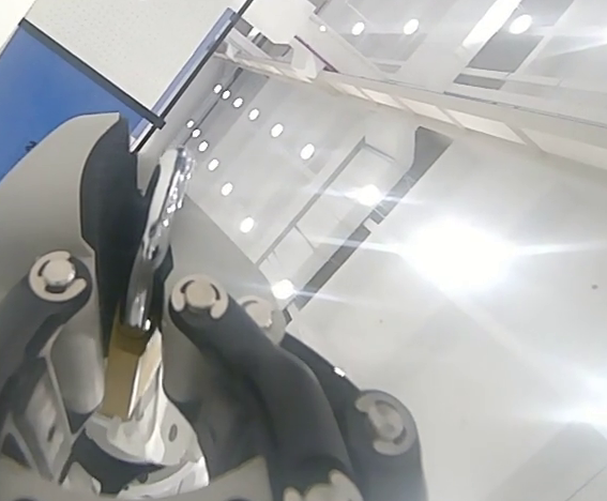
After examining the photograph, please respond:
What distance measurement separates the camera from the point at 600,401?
15.397 feet

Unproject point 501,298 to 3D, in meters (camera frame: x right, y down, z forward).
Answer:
(1.750, 0.407, 5.467)

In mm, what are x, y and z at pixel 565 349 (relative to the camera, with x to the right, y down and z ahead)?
(2044, 767, 4956)

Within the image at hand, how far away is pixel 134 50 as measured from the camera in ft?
9.017

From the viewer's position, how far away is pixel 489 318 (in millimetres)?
5523

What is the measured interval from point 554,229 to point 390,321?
1.918 meters

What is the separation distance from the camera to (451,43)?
6228mm

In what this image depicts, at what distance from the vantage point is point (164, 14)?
106.73 inches

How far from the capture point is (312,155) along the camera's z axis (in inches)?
294.77

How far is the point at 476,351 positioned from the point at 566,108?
7.629ft

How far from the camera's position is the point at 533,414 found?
16.647 feet

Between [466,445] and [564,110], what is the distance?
3100 mm

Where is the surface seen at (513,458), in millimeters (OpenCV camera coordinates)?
(1676, 1700, 5103)

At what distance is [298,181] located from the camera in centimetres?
742.6

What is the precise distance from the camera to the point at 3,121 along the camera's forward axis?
269.1cm
